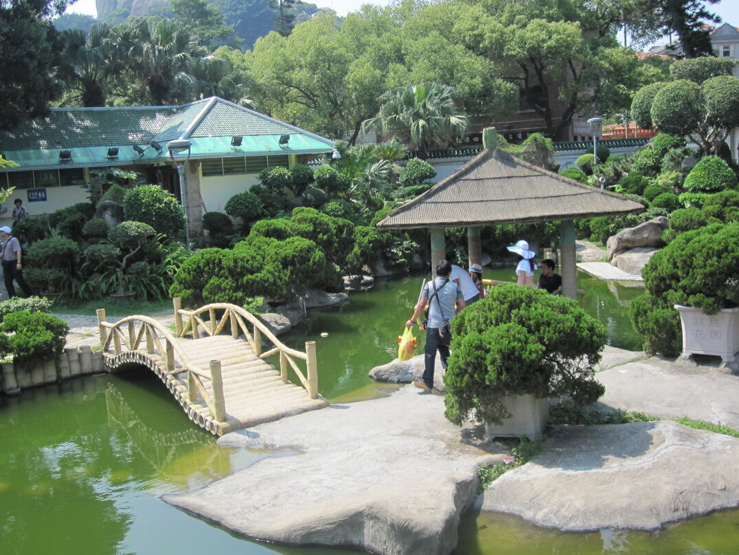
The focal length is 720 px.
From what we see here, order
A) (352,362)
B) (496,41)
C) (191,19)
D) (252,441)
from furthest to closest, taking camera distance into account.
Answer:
1. (191,19)
2. (496,41)
3. (352,362)
4. (252,441)

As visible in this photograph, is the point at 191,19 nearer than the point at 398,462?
No

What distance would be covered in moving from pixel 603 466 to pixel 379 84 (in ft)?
89.5

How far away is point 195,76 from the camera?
30.5m

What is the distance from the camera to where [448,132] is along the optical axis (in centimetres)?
2743

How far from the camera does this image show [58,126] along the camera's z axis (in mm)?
24221

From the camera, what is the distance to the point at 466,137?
31643 millimetres

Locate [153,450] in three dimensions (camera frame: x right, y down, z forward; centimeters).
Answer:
(-277, 222, 918)

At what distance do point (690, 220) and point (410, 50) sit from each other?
59.9 ft

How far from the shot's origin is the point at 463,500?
6.34 metres

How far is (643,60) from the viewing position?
31.8 metres

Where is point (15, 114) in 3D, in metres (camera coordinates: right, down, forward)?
(-9.72, -4.48, 19.51)

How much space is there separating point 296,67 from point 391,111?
8867 mm

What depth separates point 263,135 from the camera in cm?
2475

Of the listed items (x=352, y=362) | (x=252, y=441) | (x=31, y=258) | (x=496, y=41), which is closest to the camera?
(x=252, y=441)

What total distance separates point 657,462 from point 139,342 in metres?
9.12

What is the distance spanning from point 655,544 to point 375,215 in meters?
17.2

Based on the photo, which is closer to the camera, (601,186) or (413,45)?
(601,186)

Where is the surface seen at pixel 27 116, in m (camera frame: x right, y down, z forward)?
(-10.33, -4.86, 21.45)

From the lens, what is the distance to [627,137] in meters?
39.8

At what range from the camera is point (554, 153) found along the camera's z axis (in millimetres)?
29433

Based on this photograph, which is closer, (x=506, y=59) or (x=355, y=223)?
(x=355, y=223)

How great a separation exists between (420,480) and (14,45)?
56.2ft
